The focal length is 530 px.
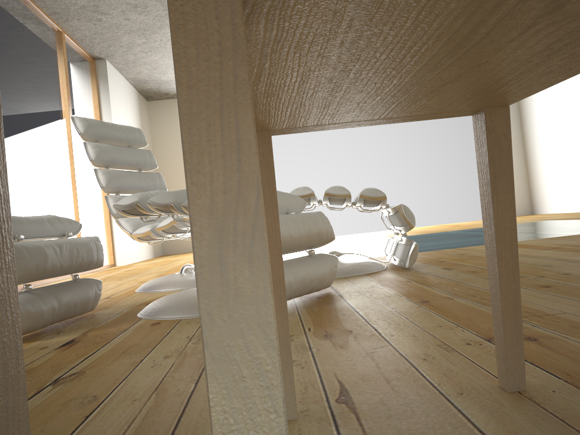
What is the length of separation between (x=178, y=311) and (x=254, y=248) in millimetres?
1513

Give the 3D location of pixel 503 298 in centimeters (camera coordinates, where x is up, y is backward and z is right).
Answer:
(-11, -72, 29)

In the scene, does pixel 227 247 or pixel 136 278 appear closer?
pixel 227 247

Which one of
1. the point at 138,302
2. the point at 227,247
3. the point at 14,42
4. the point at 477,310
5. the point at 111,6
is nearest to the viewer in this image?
the point at 227,247

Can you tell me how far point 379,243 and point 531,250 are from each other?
7.22 feet

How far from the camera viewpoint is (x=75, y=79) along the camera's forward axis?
18.0 ft

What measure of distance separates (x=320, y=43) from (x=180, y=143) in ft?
26.9

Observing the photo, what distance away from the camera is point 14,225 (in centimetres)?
168

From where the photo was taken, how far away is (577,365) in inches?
32.1

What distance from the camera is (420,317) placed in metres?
1.31

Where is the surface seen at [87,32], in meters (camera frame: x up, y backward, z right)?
(1.90, -5.35, -2.08)

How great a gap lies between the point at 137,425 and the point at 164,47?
586cm

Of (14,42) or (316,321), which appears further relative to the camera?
(14,42)

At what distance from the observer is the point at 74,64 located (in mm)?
5507

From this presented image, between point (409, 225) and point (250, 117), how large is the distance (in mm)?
2156

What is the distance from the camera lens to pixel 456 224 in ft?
26.0

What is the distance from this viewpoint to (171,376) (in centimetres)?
101

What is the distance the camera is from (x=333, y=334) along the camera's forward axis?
1223 mm

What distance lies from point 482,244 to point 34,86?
3807 millimetres

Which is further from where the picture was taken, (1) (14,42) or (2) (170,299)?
(1) (14,42)

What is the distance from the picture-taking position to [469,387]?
0.77 meters

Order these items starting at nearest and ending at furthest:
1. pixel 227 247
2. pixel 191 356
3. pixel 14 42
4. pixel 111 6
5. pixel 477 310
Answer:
pixel 227 247 → pixel 191 356 → pixel 477 310 → pixel 14 42 → pixel 111 6

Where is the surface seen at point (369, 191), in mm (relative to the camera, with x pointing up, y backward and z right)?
(116, -2380, 361)
